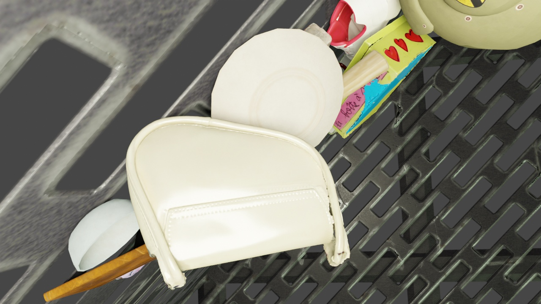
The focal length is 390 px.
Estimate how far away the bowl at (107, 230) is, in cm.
48.7
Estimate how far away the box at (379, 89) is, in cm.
70.4
